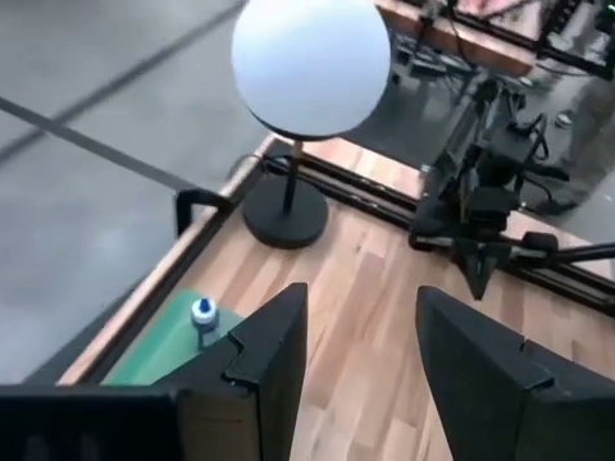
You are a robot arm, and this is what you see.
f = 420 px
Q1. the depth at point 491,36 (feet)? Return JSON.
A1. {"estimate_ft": 5.0}

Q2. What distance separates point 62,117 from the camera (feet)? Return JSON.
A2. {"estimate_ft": 6.8}

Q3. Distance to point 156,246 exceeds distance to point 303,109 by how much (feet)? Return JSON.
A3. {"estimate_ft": 3.8}

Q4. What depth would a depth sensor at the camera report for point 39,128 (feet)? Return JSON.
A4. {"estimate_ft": 6.5}

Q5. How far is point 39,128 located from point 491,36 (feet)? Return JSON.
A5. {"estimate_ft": 6.5}

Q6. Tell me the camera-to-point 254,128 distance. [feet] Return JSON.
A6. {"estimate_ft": 7.4}

